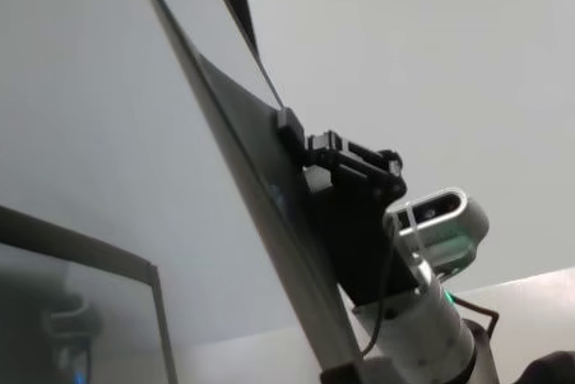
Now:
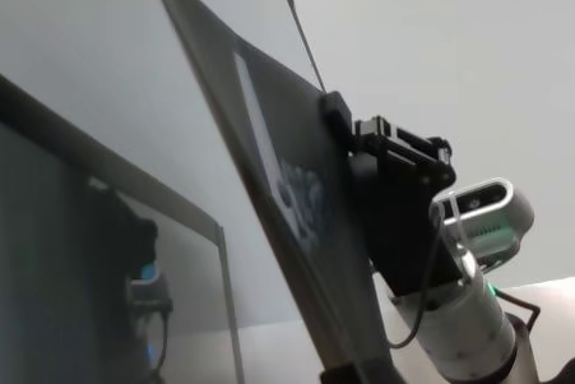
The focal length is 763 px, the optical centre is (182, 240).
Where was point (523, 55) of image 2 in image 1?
[480, 54]
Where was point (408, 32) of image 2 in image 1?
[368, 36]
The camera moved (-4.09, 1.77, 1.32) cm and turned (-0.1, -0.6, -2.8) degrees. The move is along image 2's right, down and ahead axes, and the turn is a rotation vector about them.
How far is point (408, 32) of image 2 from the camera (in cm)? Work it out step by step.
Same point in image 1: (368, 36)
Lens distortion: small
Without the rotation = (368, 36) rotated by (0.1, 0.6, 2.8) degrees = (386, 44)
Shift in x = 386 - 408 = -22 px
Pixels from centre = 386 - 182 = 204 px
Depth = (focal length · move right - pixels from centre · move ahead) / shift = (763 · (-4.09) - 204 · 1.32) / (-22) = (-3120.67 - 269.28) / (-22) = -3389.95 / (-22) = 154.1 cm
